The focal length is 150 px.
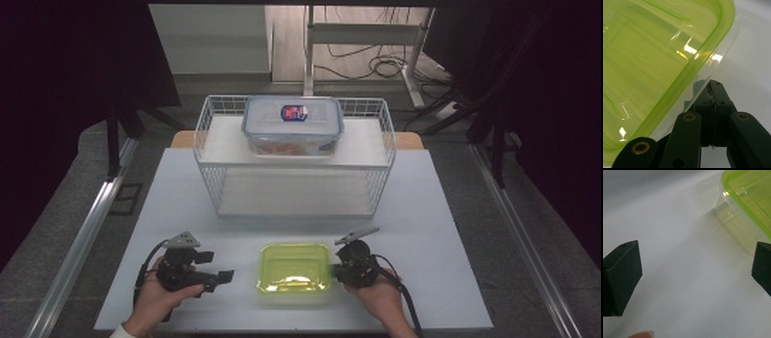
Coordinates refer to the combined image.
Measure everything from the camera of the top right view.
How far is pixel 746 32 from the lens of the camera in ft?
0.421

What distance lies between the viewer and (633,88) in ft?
0.488

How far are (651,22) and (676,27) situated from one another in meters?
0.031

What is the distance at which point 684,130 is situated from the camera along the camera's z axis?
61 millimetres

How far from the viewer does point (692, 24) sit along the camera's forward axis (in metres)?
0.147

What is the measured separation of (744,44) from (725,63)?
24 millimetres

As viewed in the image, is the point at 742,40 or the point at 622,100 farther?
the point at 622,100

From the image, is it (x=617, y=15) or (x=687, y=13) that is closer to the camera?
(x=687, y=13)

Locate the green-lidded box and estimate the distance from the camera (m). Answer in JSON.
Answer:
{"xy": [625, 59], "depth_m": 0.164}

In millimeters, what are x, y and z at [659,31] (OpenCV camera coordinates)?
(-29, -54, 159)

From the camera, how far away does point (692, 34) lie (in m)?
0.143

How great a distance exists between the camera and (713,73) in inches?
4.40

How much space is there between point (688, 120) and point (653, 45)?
0.364 ft

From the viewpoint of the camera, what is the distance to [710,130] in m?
0.076

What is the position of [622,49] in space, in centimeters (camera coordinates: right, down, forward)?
(-7.0, -3.7, 16.7)

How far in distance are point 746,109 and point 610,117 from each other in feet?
0.399

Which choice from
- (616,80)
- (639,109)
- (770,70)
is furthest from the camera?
(616,80)

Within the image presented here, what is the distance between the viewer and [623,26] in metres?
0.172
